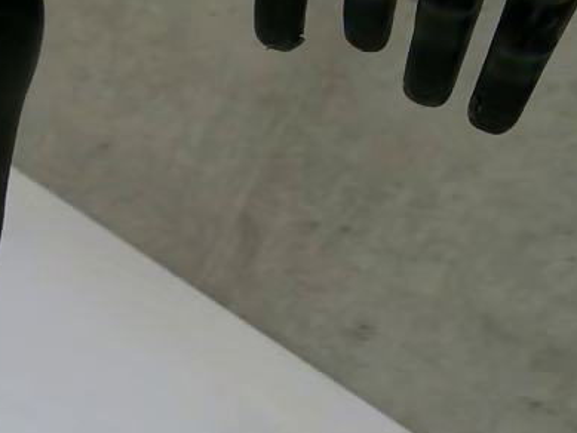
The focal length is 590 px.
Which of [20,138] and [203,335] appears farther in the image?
[20,138]

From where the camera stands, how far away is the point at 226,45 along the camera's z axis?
0.722 metres

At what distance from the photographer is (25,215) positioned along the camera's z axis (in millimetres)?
714

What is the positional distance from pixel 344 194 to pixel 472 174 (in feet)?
0.464

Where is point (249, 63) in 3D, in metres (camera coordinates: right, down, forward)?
(-0.047, -0.184, 0.715)

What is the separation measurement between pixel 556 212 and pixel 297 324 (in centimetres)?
31.5

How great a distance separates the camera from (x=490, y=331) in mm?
647

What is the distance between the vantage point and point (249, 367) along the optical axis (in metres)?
0.634

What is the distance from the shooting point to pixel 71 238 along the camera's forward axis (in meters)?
0.710

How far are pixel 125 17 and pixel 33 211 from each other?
10.99 inches

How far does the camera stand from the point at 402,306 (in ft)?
2.215

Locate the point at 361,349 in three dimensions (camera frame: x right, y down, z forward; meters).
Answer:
(0.086, 0.158, 0.694)

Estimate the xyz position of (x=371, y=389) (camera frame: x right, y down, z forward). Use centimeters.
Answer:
(9.8, 20.6, 69.2)

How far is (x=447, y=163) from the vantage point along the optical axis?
2.136 feet

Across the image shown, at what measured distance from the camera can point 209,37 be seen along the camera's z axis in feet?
2.391

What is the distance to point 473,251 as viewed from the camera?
0.648 meters

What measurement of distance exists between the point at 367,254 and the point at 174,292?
9.22 inches

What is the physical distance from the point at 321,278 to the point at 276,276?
57 mm

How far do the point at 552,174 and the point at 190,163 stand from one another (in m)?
0.419
